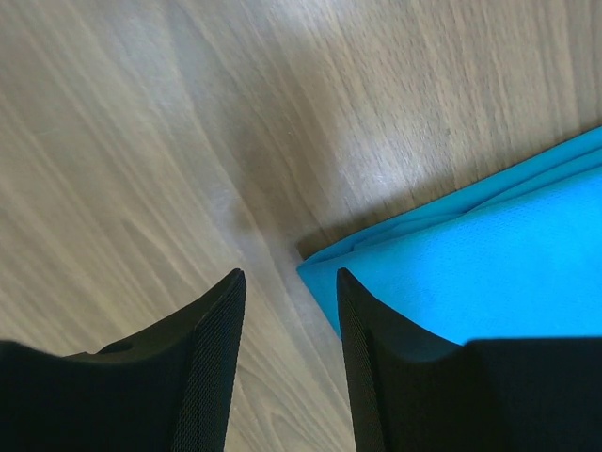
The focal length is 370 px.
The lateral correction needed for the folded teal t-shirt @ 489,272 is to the right.
